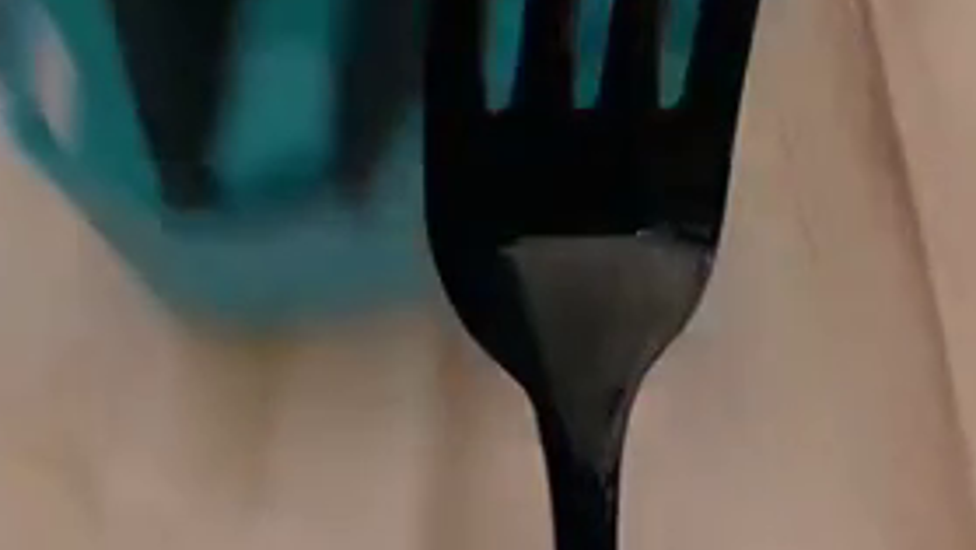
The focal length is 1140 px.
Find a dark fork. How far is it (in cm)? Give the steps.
Location: (578, 190)
Edges: (427, 191), (711, 249)
Size in pixels = √((711 - 427)² + (249 - 191)²) = 290 px
Real size ≈ 2.6 cm
Distance from the camera = focal length · real size / size in pixels = 1140 · 2.6 / 290 = 10.2 cm
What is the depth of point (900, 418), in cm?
29.3
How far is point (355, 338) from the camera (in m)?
0.334
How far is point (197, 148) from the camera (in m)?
0.166
